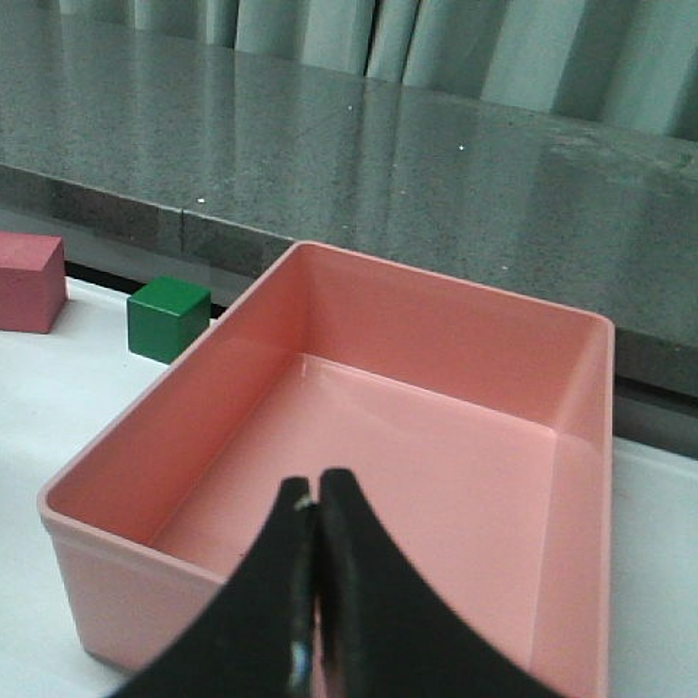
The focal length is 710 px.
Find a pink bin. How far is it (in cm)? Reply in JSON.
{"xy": [460, 393], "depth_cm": 56.3}
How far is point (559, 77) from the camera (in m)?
1.052
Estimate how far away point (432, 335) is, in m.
0.547
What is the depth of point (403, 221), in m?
0.638
